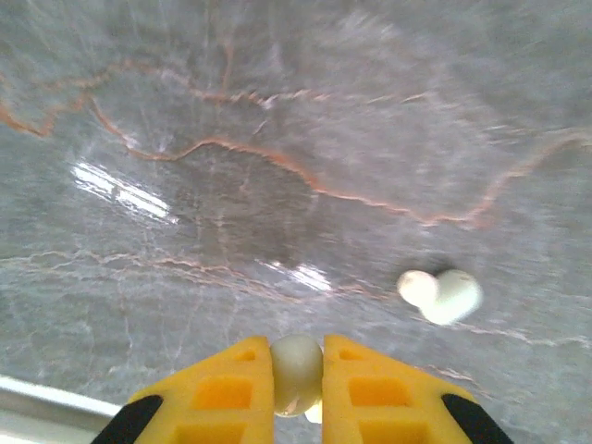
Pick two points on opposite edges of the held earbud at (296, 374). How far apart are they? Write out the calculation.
Real size: about 1.8 cm
Edges: (296, 335), (296, 415)
Apparent size = 415 - 335 = 80 px
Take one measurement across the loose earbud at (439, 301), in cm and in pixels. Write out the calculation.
Real size: about 1.8 cm
Edges: (439, 273), (440, 325)
Apparent size = sqrt((440 - 439)^2 + (325 - 273)^2) = 52 px
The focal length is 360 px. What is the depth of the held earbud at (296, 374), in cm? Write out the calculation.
Distance = focal length * real size / apparent size = 360 * 1.8 / 80 = 8.1 cm
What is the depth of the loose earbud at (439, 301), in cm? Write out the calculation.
Distance = focal length * real size / apparent size = 360 * 1.8 / 52 = 12.5 cm
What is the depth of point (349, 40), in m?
0.100
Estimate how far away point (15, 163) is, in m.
0.099
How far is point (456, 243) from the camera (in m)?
0.130
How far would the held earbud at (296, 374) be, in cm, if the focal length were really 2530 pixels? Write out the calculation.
Distance = focal length * real size / apparent size = 2530 * 1.8 / 80 = 56.9 cm
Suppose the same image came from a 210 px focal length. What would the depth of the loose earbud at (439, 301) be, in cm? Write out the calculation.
Distance = focal length * real size / apparent size = 210 * 1.8 / 52 = 7.3 cm
